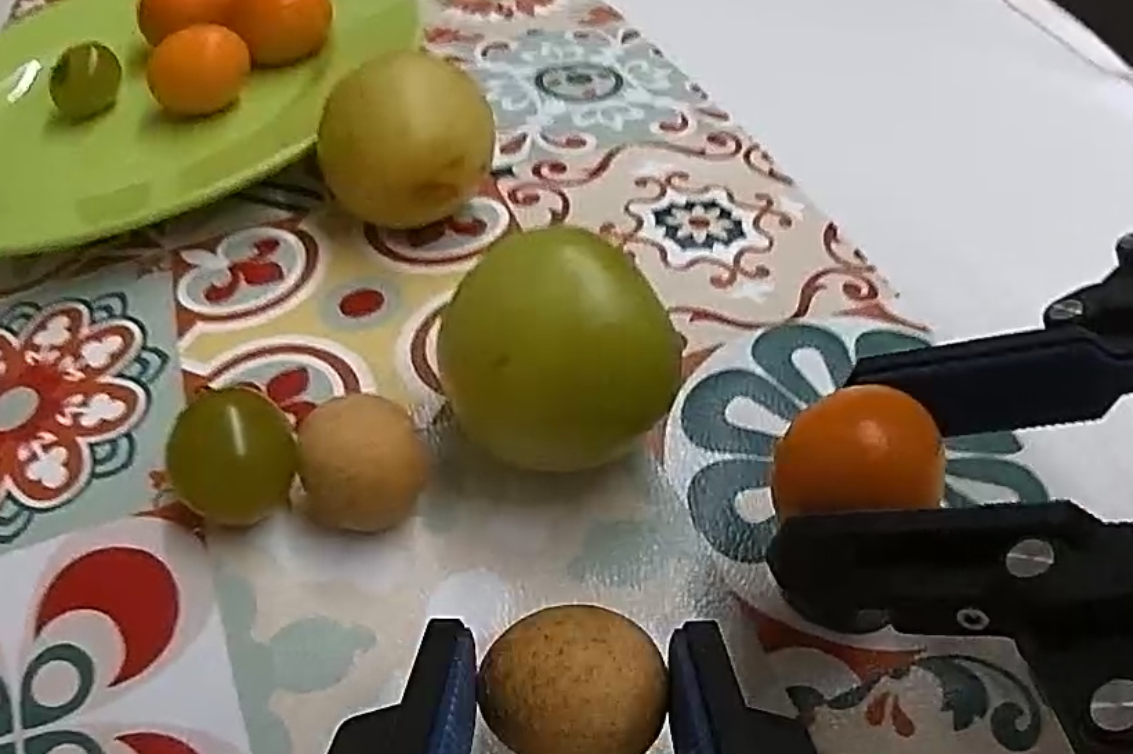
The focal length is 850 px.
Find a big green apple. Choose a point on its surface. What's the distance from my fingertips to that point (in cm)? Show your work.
Where the fingertips would meet: at (569, 652), depth ≈ 13.1 cm
Big green apple: at (554, 350), depth ≈ 15.5 cm
Ahead = object depth − fingertip depth = 15.5 − 13.1 = 2.4 cm
Right of the fingertips ≈ -0.3 cm
Down from the fingertips ≈ -4.9 cm
Total distance = √(ahead² + right² + down²) = √(2.4² + (-0.3)² + (-4.9)²) = 5.5 cm
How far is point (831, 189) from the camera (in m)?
0.261
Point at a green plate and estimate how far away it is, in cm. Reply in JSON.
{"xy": [29, 170], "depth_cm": 24.8}
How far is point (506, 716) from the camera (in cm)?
11.6
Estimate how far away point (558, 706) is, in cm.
11.2
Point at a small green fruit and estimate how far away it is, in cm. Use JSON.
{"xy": [84, 80], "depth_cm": 25.4}
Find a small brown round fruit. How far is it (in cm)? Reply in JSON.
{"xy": [575, 691], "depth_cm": 11.2}
